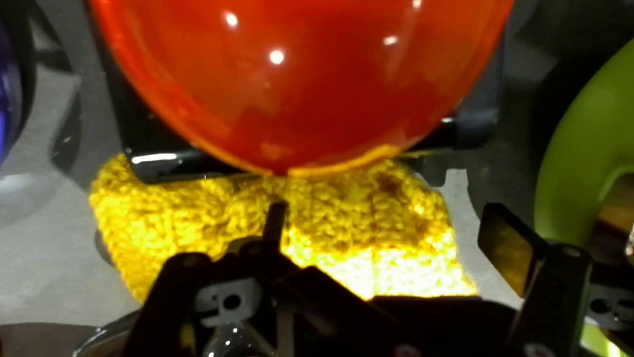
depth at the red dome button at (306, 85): 0.07 m
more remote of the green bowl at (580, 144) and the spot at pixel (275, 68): the green bowl at (580, 144)
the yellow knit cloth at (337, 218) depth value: 0.15 m
